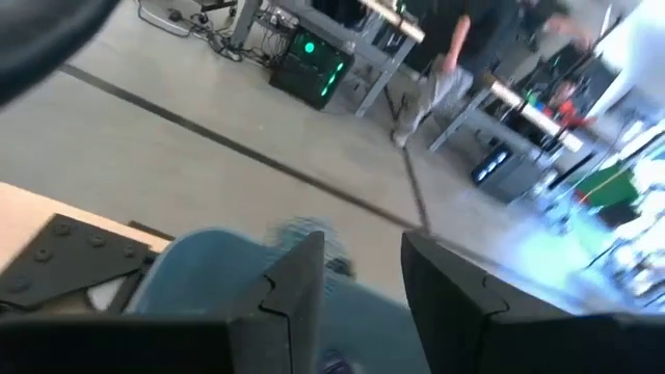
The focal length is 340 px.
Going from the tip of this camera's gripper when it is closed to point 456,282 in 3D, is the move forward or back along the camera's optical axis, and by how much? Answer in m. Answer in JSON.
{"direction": "back", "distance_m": 0.039}

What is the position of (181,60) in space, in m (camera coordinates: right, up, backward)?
(-1.013, 0.857, -2.208)

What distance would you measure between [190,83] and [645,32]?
4257mm

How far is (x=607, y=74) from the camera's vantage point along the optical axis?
3355mm

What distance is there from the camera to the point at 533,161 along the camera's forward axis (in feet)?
10.90

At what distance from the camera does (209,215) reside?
1.45m

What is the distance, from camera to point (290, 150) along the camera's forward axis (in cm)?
214.7

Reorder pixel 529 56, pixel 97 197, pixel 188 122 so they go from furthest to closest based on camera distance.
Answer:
pixel 529 56
pixel 188 122
pixel 97 197

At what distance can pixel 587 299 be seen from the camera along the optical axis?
9.770ft

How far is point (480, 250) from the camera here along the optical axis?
256.9 cm

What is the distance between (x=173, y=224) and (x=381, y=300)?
4.160 feet

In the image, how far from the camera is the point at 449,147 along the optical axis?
3958mm

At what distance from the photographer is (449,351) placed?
0.07 meters

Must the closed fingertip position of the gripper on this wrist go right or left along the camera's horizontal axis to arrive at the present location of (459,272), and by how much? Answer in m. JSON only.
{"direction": "right", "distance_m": 0.018}

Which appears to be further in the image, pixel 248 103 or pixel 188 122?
pixel 248 103

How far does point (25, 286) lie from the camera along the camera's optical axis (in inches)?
7.38

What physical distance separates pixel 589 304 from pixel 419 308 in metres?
3.74

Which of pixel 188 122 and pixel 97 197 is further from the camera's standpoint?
pixel 188 122

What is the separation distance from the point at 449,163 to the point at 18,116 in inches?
131.36

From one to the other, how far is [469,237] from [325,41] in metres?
1.86

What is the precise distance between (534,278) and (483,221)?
599 mm

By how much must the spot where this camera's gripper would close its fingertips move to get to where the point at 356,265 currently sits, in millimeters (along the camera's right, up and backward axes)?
(104, -365, -1620)

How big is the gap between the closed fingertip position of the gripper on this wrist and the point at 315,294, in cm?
3.1

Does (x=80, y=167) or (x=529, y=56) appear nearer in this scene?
(x=80, y=167)

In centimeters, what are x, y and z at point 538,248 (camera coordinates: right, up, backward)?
(196.6, -56.2, -322.1)

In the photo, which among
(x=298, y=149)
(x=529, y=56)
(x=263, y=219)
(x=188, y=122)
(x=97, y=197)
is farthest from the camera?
(x=529, y=56)

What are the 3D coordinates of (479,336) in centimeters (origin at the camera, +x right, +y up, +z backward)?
(2.6, -2.7, -6.1)
